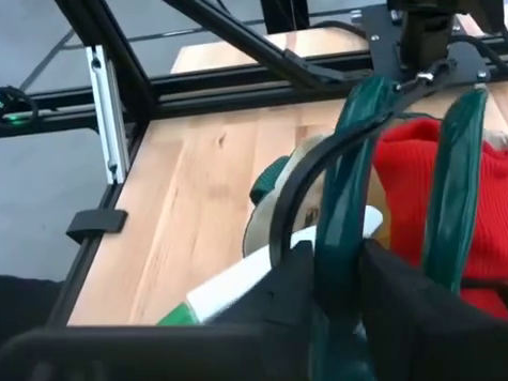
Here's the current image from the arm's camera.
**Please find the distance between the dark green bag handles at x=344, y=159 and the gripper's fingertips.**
1.2in

